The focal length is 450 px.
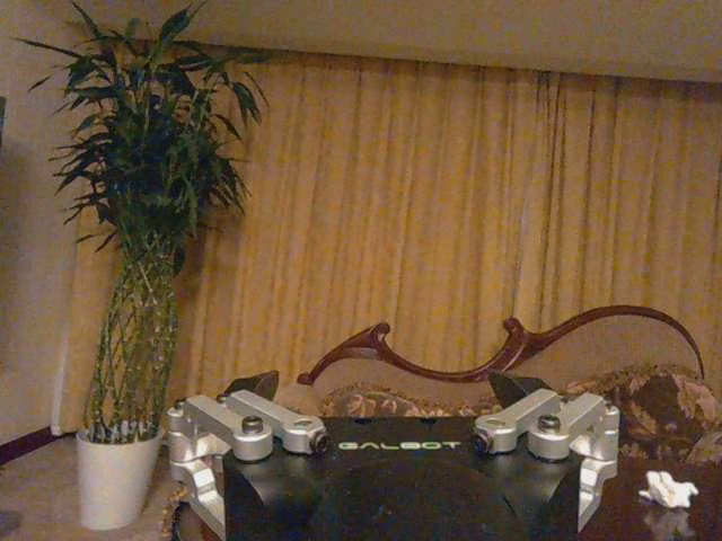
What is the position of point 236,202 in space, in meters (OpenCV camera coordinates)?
(-0.592, -0.349, 2.078)

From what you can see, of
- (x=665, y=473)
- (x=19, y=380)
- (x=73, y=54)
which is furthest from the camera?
(x=19, y=380)

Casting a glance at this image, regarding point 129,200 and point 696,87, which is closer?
point 129,200

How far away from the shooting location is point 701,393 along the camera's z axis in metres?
1.57

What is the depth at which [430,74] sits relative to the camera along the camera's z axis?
246.2 centimetres

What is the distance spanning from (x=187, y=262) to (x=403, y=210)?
4.008ft

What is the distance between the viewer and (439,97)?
8.051 ft

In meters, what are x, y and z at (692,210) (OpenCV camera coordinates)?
(1.781, -0.360, 2.370)

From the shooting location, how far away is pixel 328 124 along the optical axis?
246.7 centimetres

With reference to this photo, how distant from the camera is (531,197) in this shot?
2401mm

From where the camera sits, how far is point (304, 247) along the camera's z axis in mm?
2457

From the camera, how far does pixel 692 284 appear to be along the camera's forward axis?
2352 millimetres

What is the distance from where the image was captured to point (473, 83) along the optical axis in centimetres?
245.1

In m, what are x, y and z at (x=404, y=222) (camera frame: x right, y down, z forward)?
(0.230, -0.296, 2.431)

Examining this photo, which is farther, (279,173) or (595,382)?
(279,173)

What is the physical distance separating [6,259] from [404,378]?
6.366 ft

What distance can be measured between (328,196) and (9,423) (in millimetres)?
1970

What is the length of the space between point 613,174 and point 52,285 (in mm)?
3094

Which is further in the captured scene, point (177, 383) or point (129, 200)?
point (177, 383)

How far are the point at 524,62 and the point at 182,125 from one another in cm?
175.5

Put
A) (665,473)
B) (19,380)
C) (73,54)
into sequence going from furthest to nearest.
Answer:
(19,380) → (73,54) → (665,473)

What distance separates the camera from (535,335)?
75.32 inches

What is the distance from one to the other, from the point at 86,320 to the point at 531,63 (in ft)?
9.25
